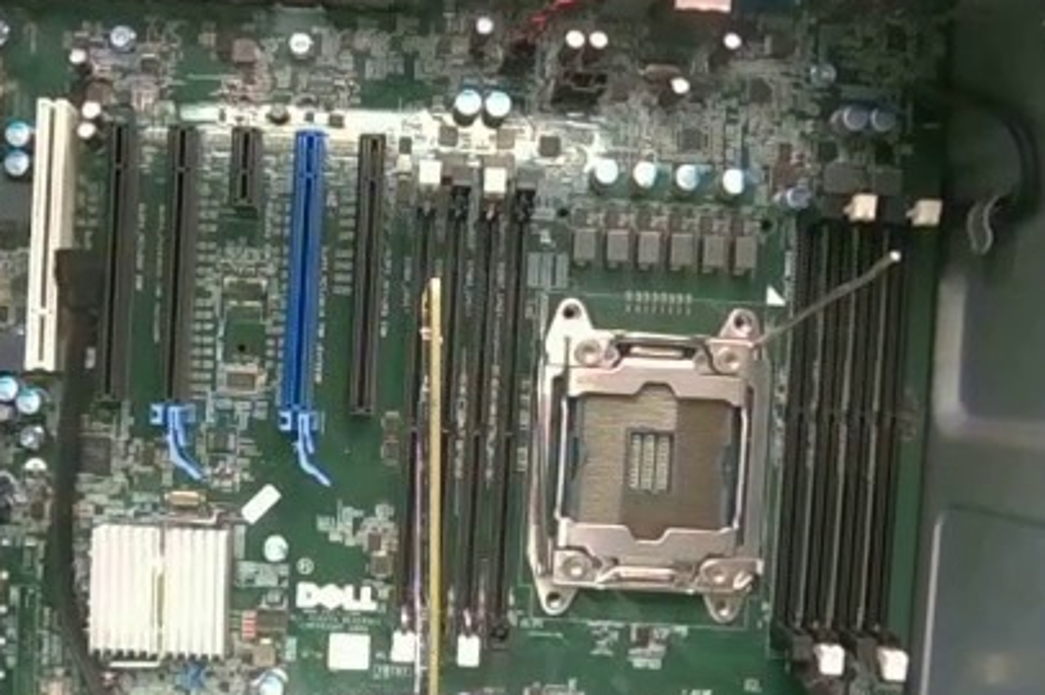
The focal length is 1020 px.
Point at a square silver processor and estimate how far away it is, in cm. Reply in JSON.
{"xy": [652, 420], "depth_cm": 33.1}
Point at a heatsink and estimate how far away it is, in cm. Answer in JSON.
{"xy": [160, 580], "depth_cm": 33.1}
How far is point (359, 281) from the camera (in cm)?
33.1
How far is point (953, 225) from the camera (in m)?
0.328
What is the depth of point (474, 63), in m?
0.331
